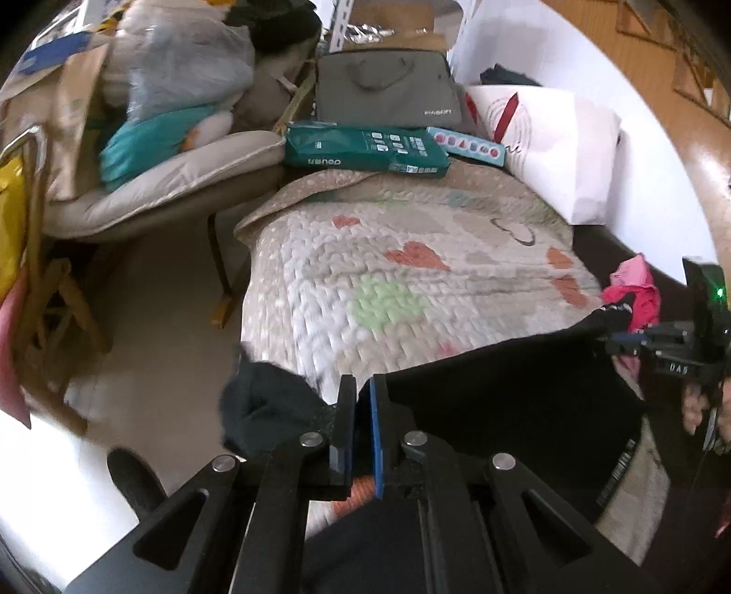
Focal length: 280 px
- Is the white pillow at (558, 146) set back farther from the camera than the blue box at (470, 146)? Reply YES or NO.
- NO.
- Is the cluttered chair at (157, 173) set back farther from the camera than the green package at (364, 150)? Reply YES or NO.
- NO.
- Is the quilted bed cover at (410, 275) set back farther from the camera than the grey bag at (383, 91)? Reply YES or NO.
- NO.
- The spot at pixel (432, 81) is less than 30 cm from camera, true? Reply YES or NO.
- NO.
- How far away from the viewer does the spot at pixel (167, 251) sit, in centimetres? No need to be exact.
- 81 cm.
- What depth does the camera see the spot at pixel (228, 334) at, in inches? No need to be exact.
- 25 in.
